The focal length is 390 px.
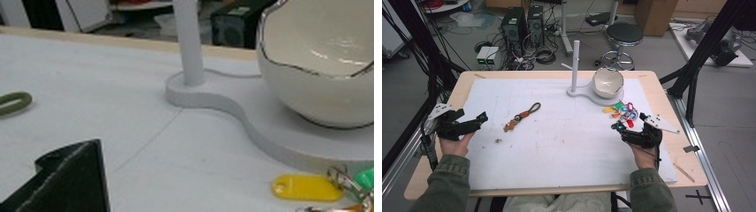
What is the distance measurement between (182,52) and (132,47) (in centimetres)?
18.6

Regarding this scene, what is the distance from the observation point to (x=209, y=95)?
14.26 inches

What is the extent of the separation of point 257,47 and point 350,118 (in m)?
0.085

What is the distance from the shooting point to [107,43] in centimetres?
58.5

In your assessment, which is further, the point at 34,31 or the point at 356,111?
the point at 34,31

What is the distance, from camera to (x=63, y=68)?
500 mm

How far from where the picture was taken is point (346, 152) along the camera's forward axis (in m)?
0.256

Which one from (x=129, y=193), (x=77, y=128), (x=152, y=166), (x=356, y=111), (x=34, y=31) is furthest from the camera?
(x=34, y=31)

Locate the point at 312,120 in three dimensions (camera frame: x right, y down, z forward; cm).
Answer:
(9.5, 1.1, 28.4)

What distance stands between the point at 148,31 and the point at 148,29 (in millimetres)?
35

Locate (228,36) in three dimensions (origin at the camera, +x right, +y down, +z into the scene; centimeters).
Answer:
(19.3, -30.9, 175.7)

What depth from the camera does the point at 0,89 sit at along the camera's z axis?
464 millimetres

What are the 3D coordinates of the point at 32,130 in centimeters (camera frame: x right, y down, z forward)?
(-13.6, 2.4, 37.2)

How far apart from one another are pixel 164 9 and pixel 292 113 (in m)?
2.923

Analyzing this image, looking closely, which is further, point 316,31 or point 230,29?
point 230,29

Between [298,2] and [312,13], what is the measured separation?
0.016 meters

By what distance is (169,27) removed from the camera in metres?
2.834

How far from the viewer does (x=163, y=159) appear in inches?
11.96

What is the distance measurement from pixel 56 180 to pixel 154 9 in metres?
3.156

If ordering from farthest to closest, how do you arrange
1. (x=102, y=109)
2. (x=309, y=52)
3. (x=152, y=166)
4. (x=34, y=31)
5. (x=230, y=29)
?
(x=230, y=29) > (x=34, y=31) > (x=102, y=109) > (x=309, y=52) > (x=152, y=166)

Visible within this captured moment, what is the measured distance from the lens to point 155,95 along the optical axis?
15.87 inches

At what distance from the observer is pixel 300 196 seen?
9.48 inches

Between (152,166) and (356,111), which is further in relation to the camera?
(152,166)
